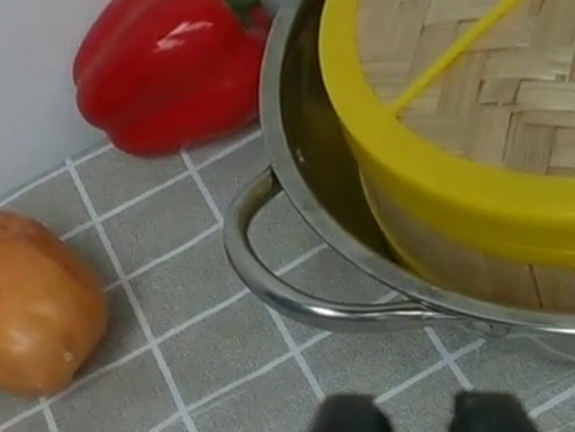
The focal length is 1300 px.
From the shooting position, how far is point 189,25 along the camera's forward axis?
21.04 inches

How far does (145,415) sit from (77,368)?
31 millimetres

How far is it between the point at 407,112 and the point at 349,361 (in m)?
0.110

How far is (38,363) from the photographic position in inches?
19.27

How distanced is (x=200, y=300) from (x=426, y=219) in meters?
0.139

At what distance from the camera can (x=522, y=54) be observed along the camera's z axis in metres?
0.416

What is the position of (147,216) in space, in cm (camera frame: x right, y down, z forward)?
(-6.0, 0.0, 56.9)

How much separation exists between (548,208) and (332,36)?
0.120m

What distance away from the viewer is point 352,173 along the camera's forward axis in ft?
1.579

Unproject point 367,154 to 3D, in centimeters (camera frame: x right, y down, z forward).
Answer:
(2.6, -2.0, 42.7)

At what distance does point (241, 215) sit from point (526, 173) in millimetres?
102

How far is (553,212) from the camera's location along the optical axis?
383 millimetres

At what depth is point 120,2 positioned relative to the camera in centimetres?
56.0

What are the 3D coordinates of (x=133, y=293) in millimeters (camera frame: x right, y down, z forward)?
(-62, 32, 543)

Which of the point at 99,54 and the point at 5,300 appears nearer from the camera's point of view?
the point at 5,300

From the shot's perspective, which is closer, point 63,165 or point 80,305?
point 80,305

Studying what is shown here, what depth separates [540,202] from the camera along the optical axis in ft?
1.267

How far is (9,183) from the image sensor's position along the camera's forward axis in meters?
0.614

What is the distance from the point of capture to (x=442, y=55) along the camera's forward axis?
43.0 cm

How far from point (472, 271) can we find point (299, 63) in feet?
0.389
